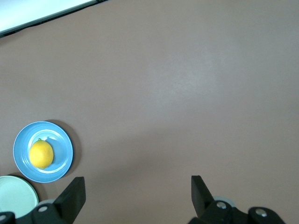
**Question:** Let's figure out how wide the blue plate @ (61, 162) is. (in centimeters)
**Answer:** About 19.9 cm.

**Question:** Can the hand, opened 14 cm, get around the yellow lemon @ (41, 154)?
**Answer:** Yes.

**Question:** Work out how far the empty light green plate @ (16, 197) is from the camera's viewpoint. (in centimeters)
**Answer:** Depth: 59.6 cm.

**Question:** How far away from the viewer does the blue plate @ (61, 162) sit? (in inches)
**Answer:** It's 22.8 in away.

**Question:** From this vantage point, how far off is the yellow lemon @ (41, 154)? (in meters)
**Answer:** It's roughly 0.532 m from the lens.

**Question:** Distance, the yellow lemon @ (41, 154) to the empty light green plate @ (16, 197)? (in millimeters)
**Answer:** Best guess: 209 mm.

